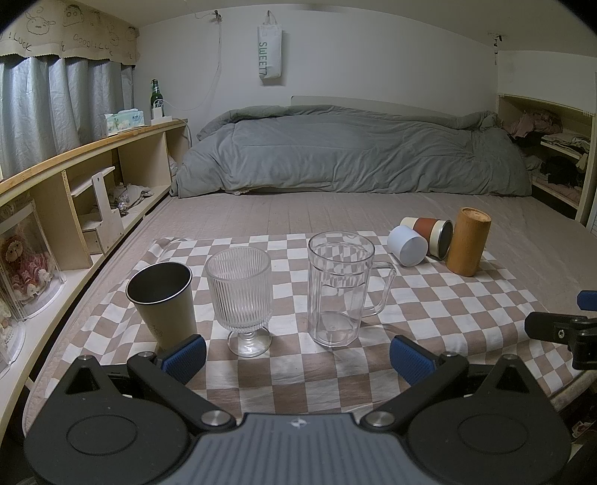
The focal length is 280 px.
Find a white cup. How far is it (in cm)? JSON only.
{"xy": [407, 244], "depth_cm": 47.9}
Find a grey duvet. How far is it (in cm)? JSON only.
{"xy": [334, 149], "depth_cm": 110.5}
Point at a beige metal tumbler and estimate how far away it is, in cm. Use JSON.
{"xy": [162, 282], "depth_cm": 32.6}
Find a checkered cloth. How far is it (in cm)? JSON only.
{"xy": [473, 317], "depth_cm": 38.0}
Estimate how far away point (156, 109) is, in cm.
102.6
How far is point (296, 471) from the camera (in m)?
0.042
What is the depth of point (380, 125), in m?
1.219
